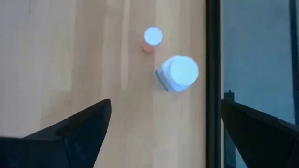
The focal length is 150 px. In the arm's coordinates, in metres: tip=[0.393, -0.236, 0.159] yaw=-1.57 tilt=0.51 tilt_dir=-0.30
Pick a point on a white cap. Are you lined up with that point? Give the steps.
White cap: pixel (152, 40)
Going straight down, the gripper lands at: (141, 104)
Gap right in the image ~ 0.009 m
Gap up in the image ~ 0.093 m
Image right, in the arm's axes = (cos(yaw), sin(yaw)) = (cos(-1.57), sin(-1.57)) = (0.001, -1.000)
Image up, in the arm's axes = (-sin(yaw), cos(yaw)) = (1.000, 0.001)
Move = gap right * image right + gap up * image up = 0.009 * (0.001, -1.000) + 0.093 * (1.000, 0.001) = (0.093, -0.009) m
Target = tip + move = (0.393, -0.236) + (0.093, -0.009) = (0.486, -0.245) m
Distance to move = sqrt(0.093**2 + (-0.009)**2) = 0.093 m
Lined up (within 0.02 m)? 0.093 >= 0.02, so no
